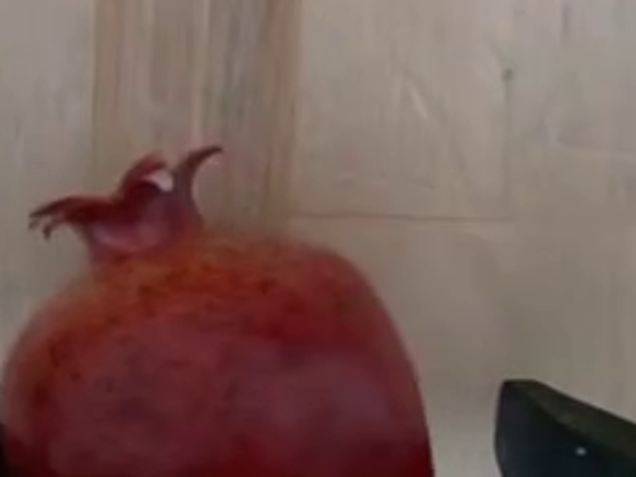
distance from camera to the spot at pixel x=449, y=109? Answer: 11 cm
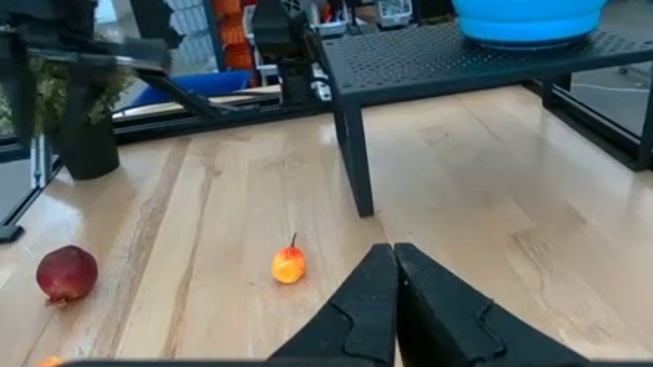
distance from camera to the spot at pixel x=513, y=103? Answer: 70 cm
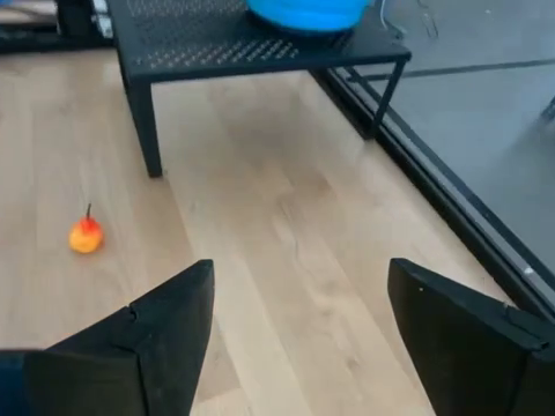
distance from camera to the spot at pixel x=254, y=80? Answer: 60 cm
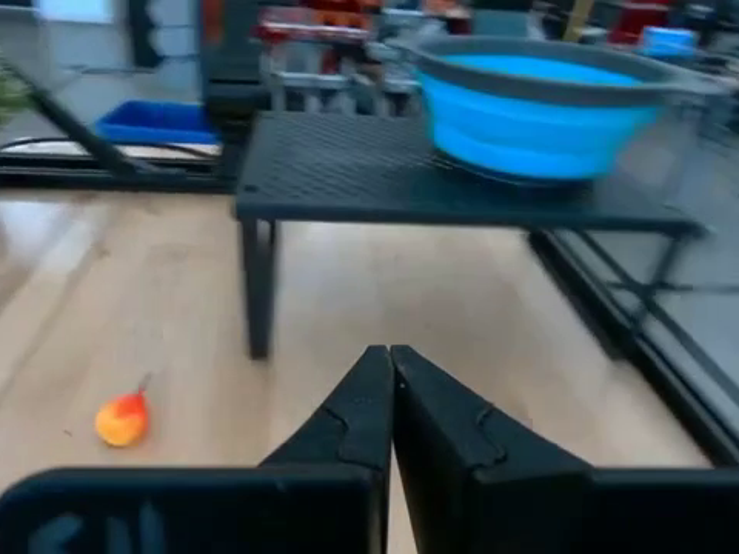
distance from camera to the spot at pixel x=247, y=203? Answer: 31 cm
